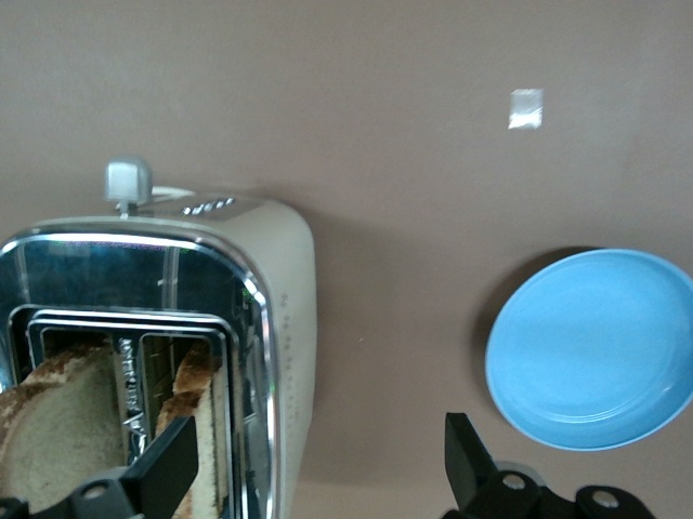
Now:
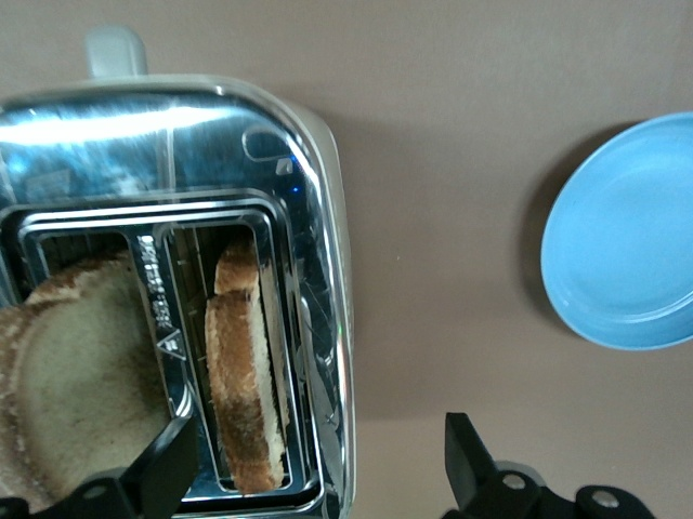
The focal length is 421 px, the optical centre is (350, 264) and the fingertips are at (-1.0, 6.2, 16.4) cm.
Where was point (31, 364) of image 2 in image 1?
[17, 440]
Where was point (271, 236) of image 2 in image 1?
[225, 350]
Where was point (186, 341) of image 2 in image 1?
[147, 422]
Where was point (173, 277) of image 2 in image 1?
[144, 370]
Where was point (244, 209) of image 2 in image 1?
[205, 327]
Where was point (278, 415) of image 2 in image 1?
[215, 491]
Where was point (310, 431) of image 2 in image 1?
[240, 506]
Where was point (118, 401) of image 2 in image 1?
[84, 465]
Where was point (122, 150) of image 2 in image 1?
[116, 275]
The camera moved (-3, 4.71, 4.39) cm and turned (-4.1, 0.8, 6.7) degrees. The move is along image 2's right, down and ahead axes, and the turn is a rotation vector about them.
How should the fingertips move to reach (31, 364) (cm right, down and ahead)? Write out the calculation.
Same point in image 1: (17, 440)
Lens distortion: small
Without the rotation = (17, 440) rotated by (4.1, -0.8, -6.7) degrees = (38, 444)
Parallax in y = 444 − 364 = 80 px
Pixels from centre = 444 − 264 = 180 px
Depth = (focal length × move down − pixels from centre × move ahead) ÷ parallax = (421 × 4.71 − 180 × 4.39) ÷ 80 = (1982.91 − 790.2) ÷ 80 = 1192.71 ÷ 80 = 14.9 cm
Right of the camera = (x − centre x) × depth ÷ focal length = (31 − 350) × 14.9 ÷ 421 = -11.3 cm
Down from the camera = (y − centre y) × depth ÷ focal length = (364 − 264) × 14.9 ÷ 421 = 3.5 cm
Offset = (right, down, depth) − fingertips = (-11.3, 3.5, 14.9) − (-1.0, 6.2, 16.4) = (-10.3, -2.7, -1.5) cm
Would the fingertips close on that exact spot? no
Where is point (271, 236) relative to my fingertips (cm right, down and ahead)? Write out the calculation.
Same point in image 1: (225, 350)
Lens distortion: small
Without the rotation = (225, 350) rotated by (4.1, -0.8, -6.7) degrees = (229, 333)
Parallax in y = 333 − 236 = 97 px
Pixels from centre = 333 − 264 = 69 px
Depth = (focal length × move down − pixels from centre × move ahead) ÷ parallax = (421 × 4.71 − 69 × 4.39) ÷ 97 = (1982.91 − 302.91) ÷ 97 = 1680 ÷ 97 = 17.3 cm
Right of the camera = (x − centre x) × depth ÷ focal length = (271 − 350) × 17.3 ÷ 421 = -3.2 cm
Down from the camera = (y − centre y) × depth ÷ focal length = (236 − 264) × 17.3 ÷ 421 = -1.2 cm
Offset = (right, down, depth) − fingertips = (-3.2, -1.2, 17.3) − (-1.0, 6.2, 16.4) = (-2.2, -7.4, 0.9) cm
Would the fingertips close on that exact spot? no
